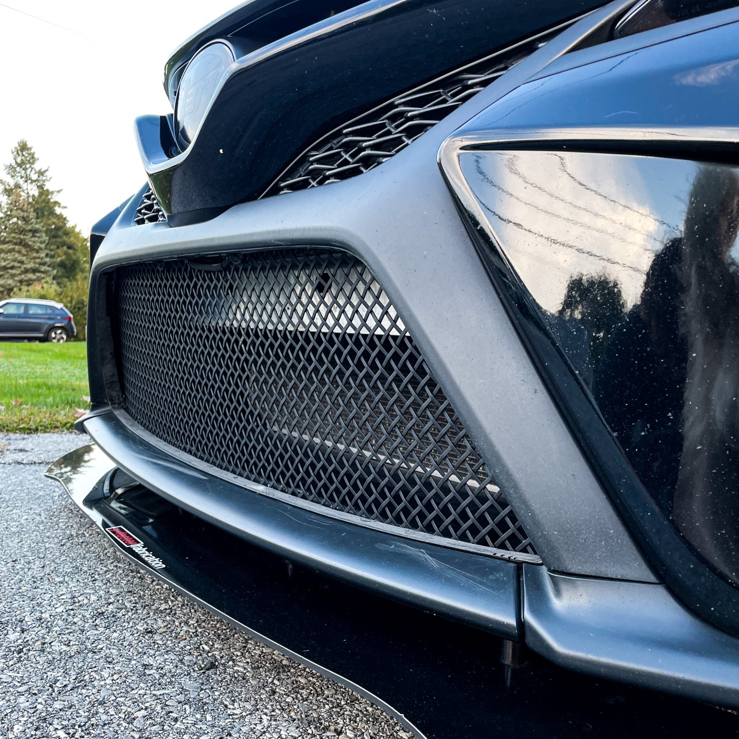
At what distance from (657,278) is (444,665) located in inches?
26.4

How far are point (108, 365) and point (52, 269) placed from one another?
4055 centimetres

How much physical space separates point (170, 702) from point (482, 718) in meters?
0.59

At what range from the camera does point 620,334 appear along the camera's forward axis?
79 centimetres

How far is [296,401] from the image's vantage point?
1.31 metres

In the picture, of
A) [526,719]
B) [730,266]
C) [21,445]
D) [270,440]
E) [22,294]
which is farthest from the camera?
[22,294]

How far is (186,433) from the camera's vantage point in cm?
170

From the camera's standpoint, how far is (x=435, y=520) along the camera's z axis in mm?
1090

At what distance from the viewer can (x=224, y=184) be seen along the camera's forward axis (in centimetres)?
131

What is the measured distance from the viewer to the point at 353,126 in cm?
120

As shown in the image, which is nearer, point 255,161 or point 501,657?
point 501,657

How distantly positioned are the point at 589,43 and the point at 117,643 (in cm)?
142

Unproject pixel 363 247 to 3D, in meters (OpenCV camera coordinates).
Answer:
(-0.01, -0.19, 1.00)

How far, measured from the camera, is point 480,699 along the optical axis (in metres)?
0.93

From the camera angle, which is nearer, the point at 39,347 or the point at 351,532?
the point at 351,532

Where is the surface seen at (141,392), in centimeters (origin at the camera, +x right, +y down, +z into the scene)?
(-68, 7, 193)

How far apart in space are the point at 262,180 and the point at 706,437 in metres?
0.93

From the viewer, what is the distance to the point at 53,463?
2311mm

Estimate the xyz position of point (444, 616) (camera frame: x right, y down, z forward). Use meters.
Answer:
(0.11, 0.35, 0.91)

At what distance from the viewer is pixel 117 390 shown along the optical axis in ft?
6.85

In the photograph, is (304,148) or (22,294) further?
(22,294)

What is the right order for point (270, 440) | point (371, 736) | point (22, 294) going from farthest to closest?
1. point (22, 294)
2. point (270, 440)
3. point (371, 736)

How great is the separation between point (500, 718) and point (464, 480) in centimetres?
33
